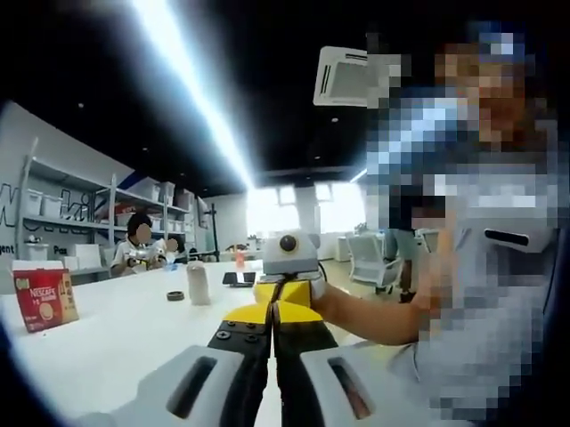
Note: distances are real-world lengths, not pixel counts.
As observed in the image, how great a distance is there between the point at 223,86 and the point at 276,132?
1.278 m

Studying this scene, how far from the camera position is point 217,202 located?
16.735 ft

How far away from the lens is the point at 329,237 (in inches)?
193.58

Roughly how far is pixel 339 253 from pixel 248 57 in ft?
15.445

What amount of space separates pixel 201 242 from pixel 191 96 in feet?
12.453

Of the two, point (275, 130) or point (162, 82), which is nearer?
point (162, 82)

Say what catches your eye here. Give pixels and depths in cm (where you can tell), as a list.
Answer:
- black ring [175,295]
- pale cup [198,283]: 60.9 cm
- white table [116,343]
- red Nescafe box [44,302]
- dark phone [240,279]: 89.2 cm

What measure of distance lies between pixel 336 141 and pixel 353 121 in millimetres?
684

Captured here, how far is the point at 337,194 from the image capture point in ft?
16.397

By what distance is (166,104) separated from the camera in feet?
5.706

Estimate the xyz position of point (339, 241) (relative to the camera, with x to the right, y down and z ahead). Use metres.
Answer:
(1.642, 0.676, 4.840)

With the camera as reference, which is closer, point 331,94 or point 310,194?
point 331,94

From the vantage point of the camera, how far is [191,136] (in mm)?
2586

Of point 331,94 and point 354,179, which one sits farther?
point 354,179

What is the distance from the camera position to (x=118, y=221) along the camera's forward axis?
2.232 m

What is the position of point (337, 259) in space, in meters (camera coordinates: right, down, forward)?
(1.598, 1.156, 4.799)

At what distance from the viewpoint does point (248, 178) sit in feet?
15.202

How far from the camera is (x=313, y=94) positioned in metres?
1.991
